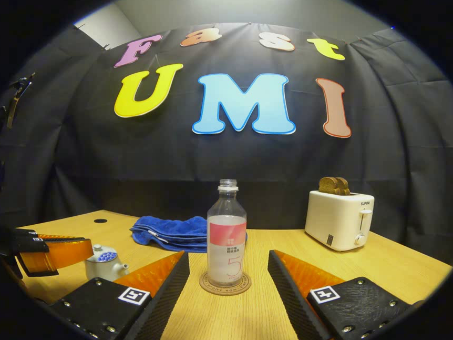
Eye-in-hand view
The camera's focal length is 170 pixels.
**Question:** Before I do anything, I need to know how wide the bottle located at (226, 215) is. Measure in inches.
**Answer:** About 2.2 in across.

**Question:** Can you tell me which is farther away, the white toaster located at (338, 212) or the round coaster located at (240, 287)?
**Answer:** I think the white toaster.

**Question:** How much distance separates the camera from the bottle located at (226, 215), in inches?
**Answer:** 9.1 in.

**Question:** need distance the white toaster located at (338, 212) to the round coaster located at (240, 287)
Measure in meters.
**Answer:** It's about 0.300 m.

